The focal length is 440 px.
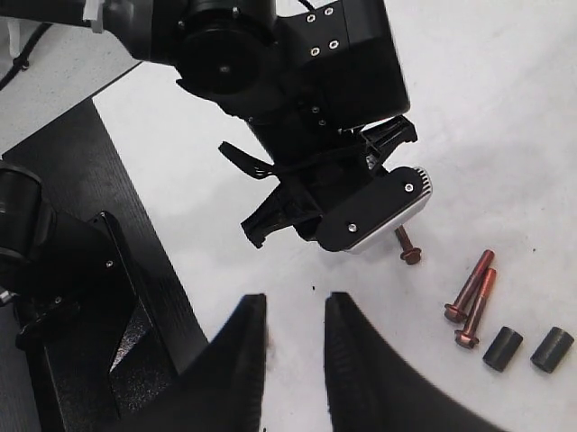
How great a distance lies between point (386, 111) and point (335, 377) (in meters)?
0.203

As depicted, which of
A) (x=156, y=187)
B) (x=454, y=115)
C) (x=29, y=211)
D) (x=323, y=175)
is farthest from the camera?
(x=156, y=187)

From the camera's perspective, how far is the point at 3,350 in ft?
1.697

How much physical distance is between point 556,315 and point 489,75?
0.844ft

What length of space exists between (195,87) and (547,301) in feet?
1.103

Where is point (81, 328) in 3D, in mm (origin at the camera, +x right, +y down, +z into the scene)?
(-233, 147, 492)

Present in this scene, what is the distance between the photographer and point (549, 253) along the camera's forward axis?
0.394 meters

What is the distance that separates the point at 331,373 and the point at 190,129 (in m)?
0.510

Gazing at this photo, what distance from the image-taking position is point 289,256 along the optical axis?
46.3 cm

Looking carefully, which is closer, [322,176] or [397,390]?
[397,390]

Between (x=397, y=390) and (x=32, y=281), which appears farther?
(x=32, y=281)

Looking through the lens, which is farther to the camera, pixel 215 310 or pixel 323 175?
pixel 215 310

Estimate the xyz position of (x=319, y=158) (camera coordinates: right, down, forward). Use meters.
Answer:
(0.018, -0.026, 0.303)

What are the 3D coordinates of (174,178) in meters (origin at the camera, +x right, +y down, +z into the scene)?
(-0.147, -0.022, 0.552)

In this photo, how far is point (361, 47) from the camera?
239 mm

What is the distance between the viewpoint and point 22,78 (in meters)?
1.978

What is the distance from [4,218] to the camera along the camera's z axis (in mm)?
398

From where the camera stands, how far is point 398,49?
1.758 ft

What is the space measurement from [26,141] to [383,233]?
59.2cm

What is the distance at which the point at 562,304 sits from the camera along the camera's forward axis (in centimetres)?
37.5

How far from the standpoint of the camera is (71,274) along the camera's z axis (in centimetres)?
48.0

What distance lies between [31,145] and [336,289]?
1.675ft

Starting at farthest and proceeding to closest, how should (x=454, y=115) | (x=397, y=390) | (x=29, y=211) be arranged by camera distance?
(x=454, y=115), (x=29, y=211), (x=397, y=390)
